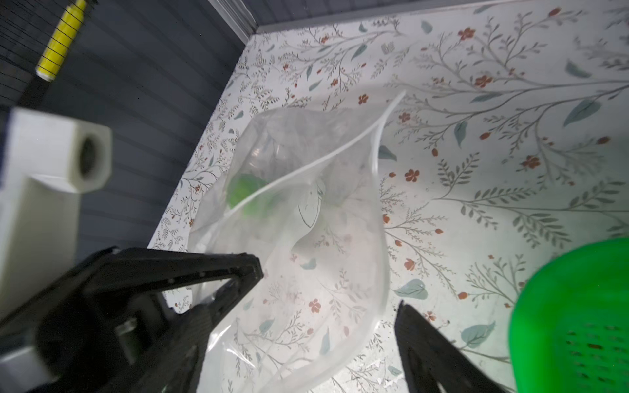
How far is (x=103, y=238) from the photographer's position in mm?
521

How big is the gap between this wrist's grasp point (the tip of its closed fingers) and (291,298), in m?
0.236

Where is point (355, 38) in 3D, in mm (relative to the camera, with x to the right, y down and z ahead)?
(93, -254, 391)

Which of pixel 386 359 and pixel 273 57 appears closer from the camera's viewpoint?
pixel 386 359

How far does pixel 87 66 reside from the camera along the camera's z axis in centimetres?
42.3

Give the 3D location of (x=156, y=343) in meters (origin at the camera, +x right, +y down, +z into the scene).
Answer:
(-0.047, 0.046, 0.072)

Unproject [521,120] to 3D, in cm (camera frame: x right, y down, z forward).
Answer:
(23.2, -7.0, 23.5)

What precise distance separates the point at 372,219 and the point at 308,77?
11.31 inches

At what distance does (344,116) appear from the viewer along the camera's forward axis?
1.153 ft

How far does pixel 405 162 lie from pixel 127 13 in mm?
592

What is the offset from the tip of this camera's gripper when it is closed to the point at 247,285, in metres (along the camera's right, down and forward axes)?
(-0.034, 0.004, 0.044)

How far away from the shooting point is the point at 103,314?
0.100 m

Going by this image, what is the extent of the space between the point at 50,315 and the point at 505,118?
374mm

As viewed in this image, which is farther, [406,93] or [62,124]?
[406,93]

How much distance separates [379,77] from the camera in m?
0.342

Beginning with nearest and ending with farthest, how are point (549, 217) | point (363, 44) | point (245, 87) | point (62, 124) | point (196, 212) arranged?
point (62, 124), point (549, 217), point (363, 44), point (196, 212), point (245, 87)

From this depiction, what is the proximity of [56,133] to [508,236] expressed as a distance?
0.332m

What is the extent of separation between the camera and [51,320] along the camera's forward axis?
0.081 meters

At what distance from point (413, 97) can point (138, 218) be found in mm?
654

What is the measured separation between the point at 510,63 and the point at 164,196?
0.716 meters

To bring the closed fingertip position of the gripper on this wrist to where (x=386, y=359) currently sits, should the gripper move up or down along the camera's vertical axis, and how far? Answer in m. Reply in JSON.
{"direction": "down", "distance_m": 0.117}

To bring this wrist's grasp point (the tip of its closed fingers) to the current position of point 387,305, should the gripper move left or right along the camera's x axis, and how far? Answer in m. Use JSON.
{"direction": "right", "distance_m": 0.096}

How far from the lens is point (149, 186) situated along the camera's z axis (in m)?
0.563

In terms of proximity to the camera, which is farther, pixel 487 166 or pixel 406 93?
pixel 406 93

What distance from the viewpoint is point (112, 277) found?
0.345 ft

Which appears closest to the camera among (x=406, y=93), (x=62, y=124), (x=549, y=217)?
(x=62, y=124)

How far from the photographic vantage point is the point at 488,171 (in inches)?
9.31
